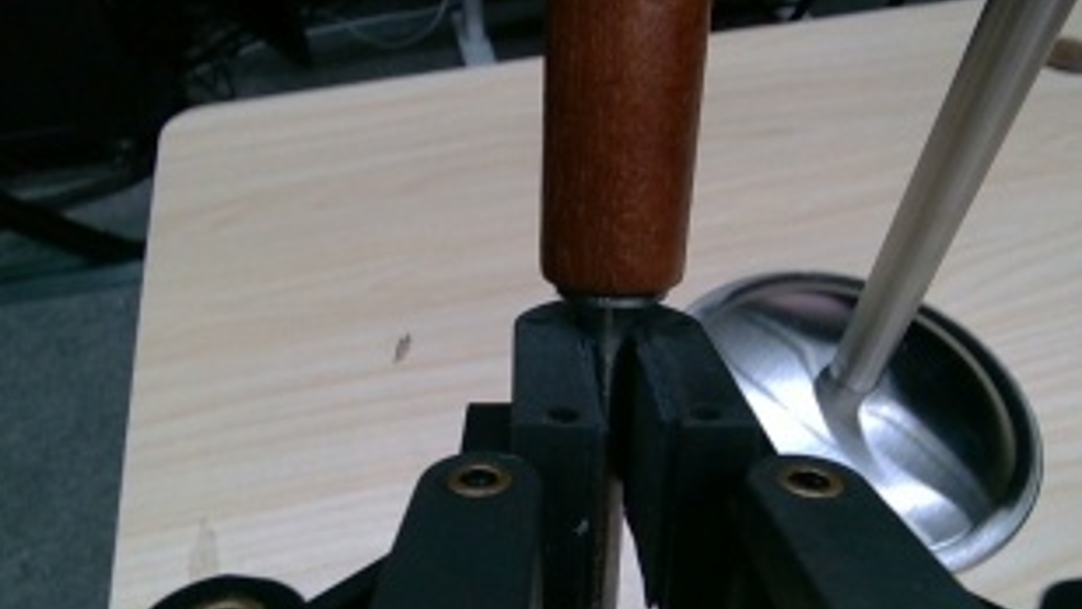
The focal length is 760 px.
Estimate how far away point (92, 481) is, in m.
1.029
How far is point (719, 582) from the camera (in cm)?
8.6
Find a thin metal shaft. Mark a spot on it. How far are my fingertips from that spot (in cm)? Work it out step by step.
Where the fingertips would meet: pixel (614, 418), depth ~ 11.4 cm
Thin metal shaft: pixel (880, 309), depth ~ 26.1 cm
Ahead = object depth - fingertip depth = 26.1 - 11.4 = 14.7 cm
Right of the fingertips ~ 10.4 cm
Down from the fingertips ~ -2.8 cm
Straight-line distance = sqrt(ahead**2 + right**2 + down**2) = sqrt(14.7**2 + 10.4**2 + (-2.8)**2) = 18.2 cm
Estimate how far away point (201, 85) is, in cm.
173.1
